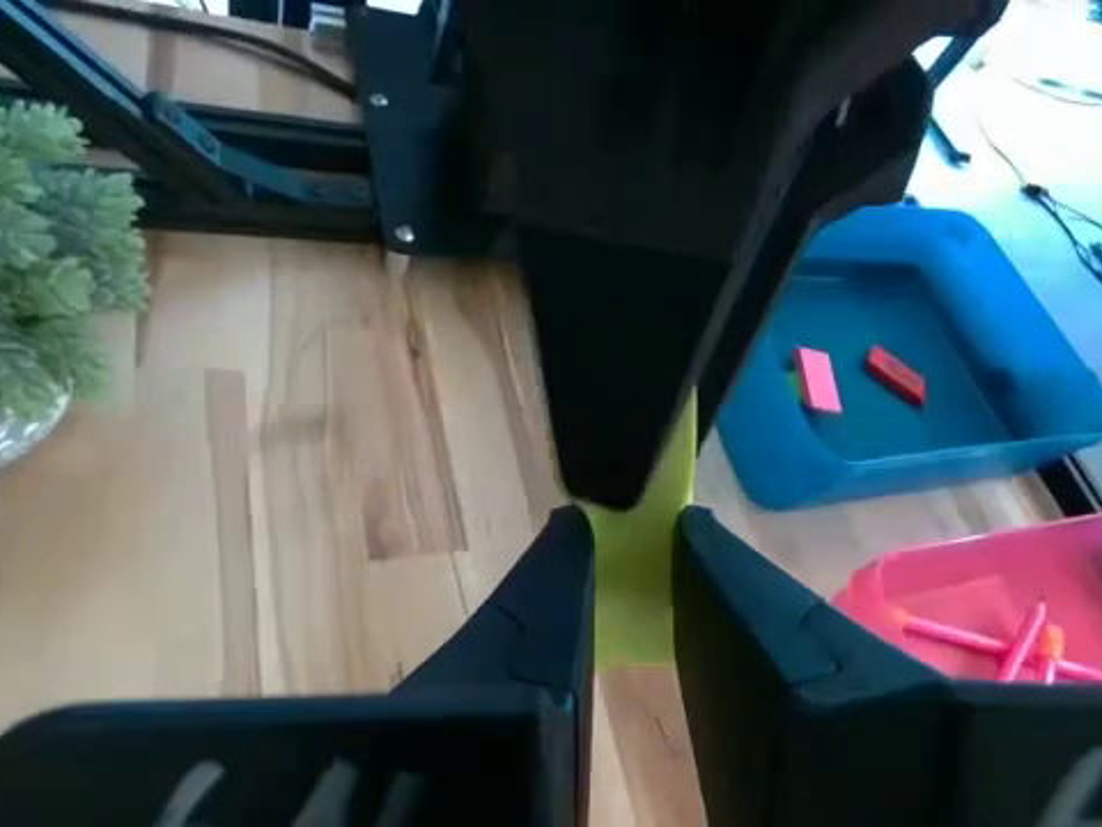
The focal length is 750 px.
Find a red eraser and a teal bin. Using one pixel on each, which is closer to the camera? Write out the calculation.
Red eraser: at (887, 368), depth: about 49.4 cm
Teal bin: at (908, 286), depth: about 56.1 cm
Depths: 49.4 < 56.1
Answer: red eraser
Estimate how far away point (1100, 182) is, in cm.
322.8
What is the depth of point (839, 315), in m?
0.522
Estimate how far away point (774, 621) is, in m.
0.070
